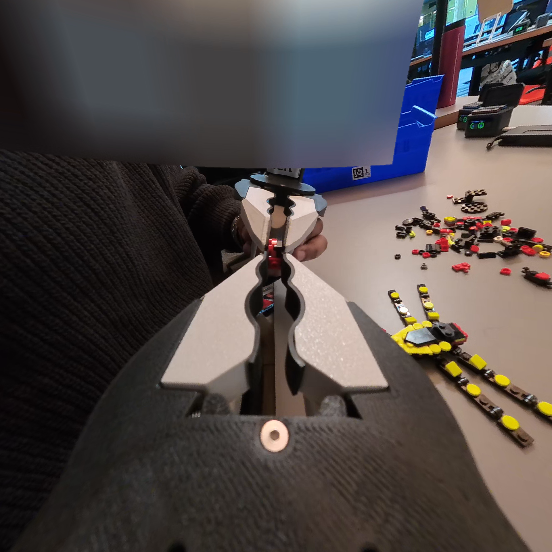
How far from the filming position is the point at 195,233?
0.373m

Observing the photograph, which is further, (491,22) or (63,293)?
(491,22)

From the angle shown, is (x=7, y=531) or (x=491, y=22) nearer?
(x=7, y=531)

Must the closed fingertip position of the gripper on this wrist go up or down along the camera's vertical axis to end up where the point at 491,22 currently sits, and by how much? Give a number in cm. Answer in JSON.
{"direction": "up", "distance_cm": 215.3}

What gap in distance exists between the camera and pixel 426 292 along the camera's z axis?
0.256 meters

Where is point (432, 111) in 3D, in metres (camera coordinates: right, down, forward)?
(0.508, -0.534, 0.752)

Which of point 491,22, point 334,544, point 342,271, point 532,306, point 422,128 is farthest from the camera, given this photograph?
point 491,22

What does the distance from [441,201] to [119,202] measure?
47.0cm

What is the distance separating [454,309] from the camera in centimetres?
23.6

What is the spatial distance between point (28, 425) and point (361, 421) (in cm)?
15.4

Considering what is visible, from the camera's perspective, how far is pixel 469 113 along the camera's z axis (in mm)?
619

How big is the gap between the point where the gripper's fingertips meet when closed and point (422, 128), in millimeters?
505

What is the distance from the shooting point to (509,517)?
5.07 inches

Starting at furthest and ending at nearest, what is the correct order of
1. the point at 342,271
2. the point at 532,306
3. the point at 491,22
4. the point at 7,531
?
the point at 491,22
the point at 342,271
the point at 532,306
the point at 7,531

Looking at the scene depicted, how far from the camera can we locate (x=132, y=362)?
70mm

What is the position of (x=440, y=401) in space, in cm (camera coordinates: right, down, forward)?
(4.3, 3.3, 6.0)

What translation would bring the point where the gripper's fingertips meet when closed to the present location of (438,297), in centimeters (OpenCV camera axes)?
(17.7, 3.8, 10.1)

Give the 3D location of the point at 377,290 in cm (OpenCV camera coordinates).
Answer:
(12.6, 1.8, 28.7)

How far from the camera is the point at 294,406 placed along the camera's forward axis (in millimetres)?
208

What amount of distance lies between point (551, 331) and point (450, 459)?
24.2cm

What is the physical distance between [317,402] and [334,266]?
0.289 meters

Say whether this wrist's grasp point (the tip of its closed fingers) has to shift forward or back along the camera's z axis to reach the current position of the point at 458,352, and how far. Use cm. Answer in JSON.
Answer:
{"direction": "forward", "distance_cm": 4.2}

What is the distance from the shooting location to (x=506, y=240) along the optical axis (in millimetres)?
286

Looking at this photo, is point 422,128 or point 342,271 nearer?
point 342,271

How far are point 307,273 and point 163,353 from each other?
0.224ft

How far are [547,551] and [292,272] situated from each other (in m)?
0.191

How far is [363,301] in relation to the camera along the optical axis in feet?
0.914
